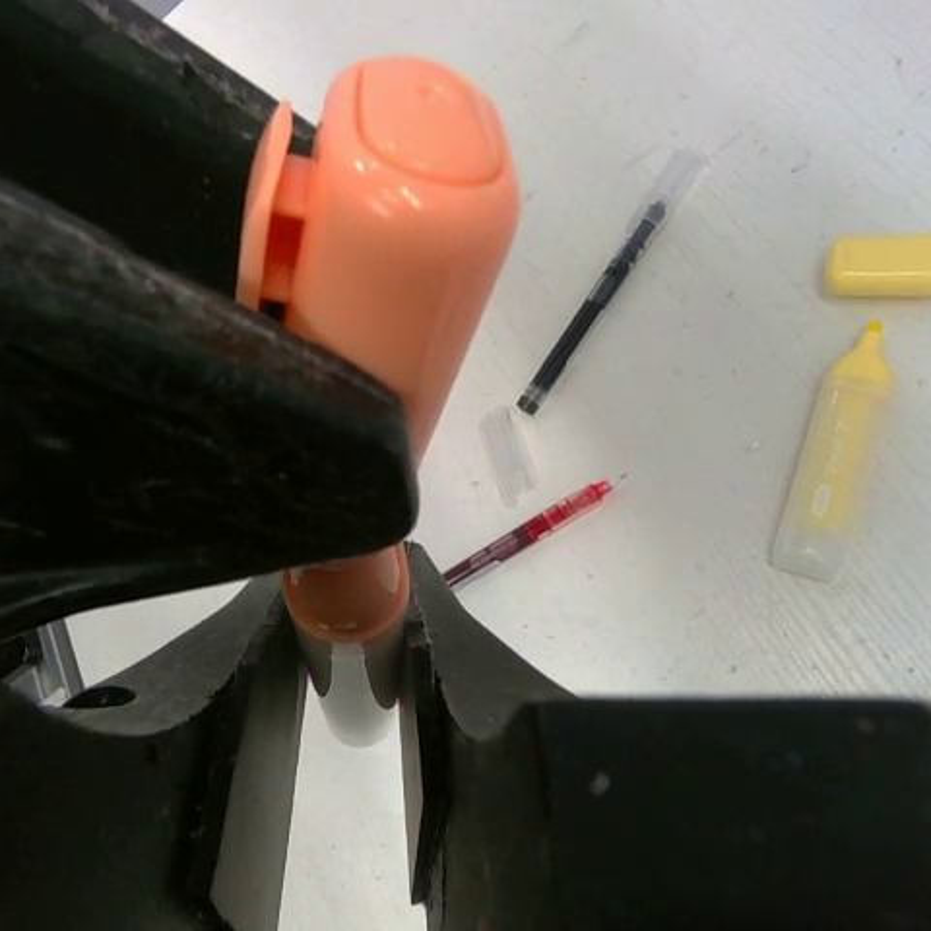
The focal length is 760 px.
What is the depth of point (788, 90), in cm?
34.0
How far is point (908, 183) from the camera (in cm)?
30.9
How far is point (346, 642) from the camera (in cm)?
9.2
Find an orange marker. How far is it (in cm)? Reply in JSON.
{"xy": [377, 237], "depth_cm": 4.7}
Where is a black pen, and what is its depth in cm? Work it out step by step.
Location: (687, 163)
Edge pixels: (528, 412), (693, 151)
Size in pixels = √((693 - 528)² + (412 - 151)²) = 309 px
Actual size ≈ 14.5 cm
Depth = focal length · actual size / size in pixels = 760 · 14.5 / 309 = 35.7 cm
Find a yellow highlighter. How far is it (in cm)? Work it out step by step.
Location: (838, 450)
Edge pixels: (802, 576), (876, 322)
Size in pixels = √((876 - 802)² + (576 - 322)²) = 265 px
Actual size ≈ 10.3 cm
Depth = focal length · actual size / size in pixels = 760 · 10.3 / 265 = 29.5 cm
